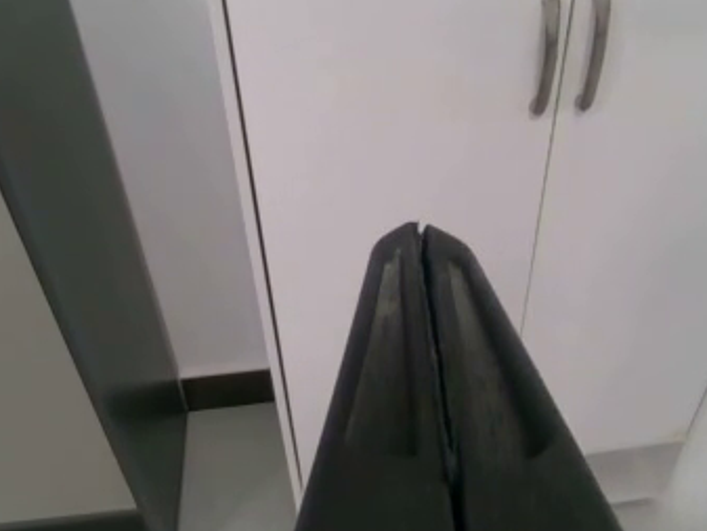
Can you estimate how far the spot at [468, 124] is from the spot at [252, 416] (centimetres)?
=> They're about 63 centimetres apart.
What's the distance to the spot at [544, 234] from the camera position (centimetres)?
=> Looks like 57 centimetres.
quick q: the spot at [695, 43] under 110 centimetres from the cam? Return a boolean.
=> true
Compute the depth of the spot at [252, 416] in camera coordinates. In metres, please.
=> 1.00 metres from the camera.
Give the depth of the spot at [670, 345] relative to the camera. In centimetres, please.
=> The spot at [670, 345] sits about 69 centimetres away.
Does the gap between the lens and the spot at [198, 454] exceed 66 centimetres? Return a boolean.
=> true
